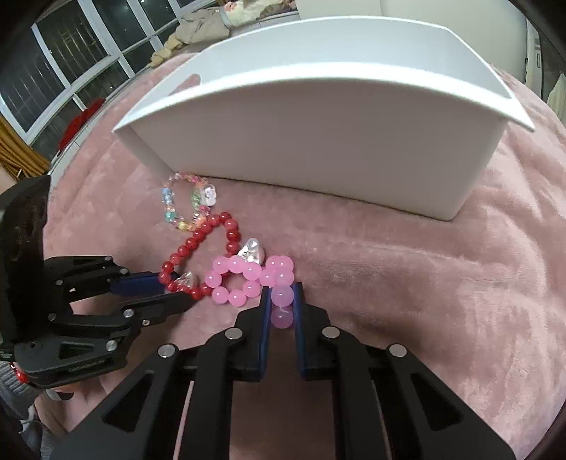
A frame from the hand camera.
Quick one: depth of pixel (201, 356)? ~6.4 centimetres.
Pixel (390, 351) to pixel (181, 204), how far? ~20.1 centimetres.
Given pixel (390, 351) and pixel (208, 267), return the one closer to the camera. Pixel (390, 351).
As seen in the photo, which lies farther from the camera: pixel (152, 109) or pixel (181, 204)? Pixel (181, 204).
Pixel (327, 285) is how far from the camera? ~11.9 centimetres.
